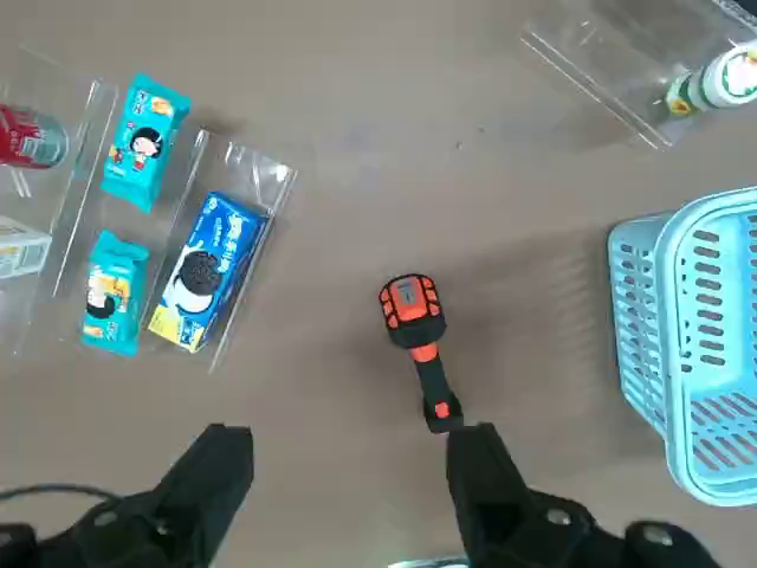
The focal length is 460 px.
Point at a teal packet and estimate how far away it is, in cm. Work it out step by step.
Pixel: (156, 109)
Opposite edges: (122, 198), (164, 87)
Apparent size = √((164 − 122)² + (198 − 87)²) = 119 px
Real size ≈ 11.9 cm
Depth = focal length × real size / apparent size = 460 × 11.9 / 119 = 46.0 cm
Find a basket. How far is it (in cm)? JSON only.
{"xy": [671, 387], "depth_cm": 45.2}
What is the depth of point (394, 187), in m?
0.579
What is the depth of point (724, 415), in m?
0.578
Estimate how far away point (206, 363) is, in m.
0.623
